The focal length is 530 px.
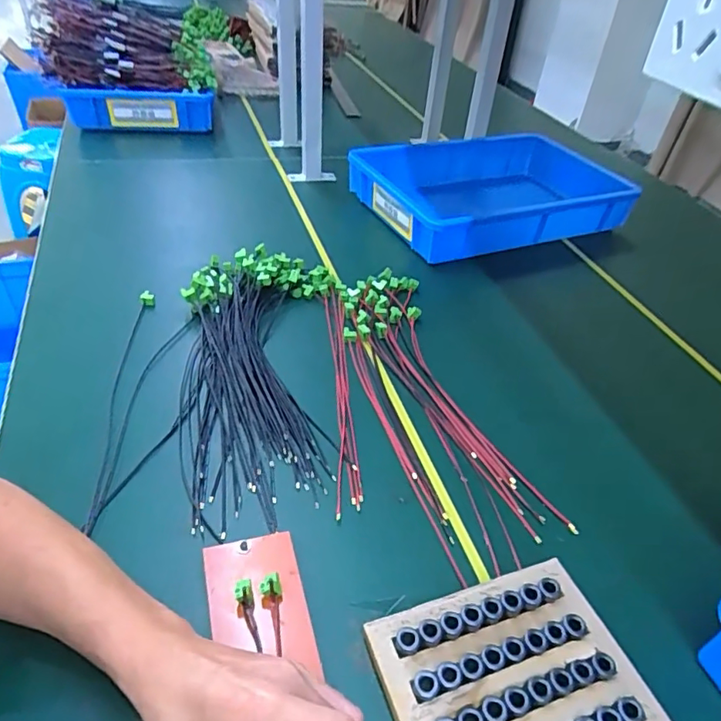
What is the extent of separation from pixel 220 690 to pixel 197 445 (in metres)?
0.270

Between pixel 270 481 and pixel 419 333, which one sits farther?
pixel 419 333

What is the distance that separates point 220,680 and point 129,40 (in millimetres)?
1146

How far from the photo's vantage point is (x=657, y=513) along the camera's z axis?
1.689ft

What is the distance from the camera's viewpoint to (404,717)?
32.6 cm

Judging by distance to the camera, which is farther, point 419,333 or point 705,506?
point 419,333

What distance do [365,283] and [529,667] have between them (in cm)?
52.0

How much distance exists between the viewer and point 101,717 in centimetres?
32.9

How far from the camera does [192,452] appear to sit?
19.92 inches

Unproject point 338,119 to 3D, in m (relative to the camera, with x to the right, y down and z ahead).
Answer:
(-0.048, -0.567, 1.348)

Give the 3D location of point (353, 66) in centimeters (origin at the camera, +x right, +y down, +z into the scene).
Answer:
(-1.6, -83.0, 163.6)

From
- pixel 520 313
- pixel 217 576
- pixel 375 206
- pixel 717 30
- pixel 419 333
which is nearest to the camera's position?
pixel 717 30

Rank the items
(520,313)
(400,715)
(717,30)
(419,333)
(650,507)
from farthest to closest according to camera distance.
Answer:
1. (520,313)
2. (419,333)
3. (650,507)
4. (400,715)
5. (717,30)

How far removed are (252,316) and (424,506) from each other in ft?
1.071

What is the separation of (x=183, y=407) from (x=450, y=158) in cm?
76.8

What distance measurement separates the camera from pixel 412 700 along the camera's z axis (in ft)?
1.092

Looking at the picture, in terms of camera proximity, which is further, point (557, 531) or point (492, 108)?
point (492, 108)

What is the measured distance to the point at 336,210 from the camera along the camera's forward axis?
0.970 m

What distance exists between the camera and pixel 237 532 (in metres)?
0.444

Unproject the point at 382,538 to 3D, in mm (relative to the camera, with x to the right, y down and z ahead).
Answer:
(20, 159, 456)

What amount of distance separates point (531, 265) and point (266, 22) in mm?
917

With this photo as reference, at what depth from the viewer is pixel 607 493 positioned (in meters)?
0.528

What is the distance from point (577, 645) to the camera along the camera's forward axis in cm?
36.3
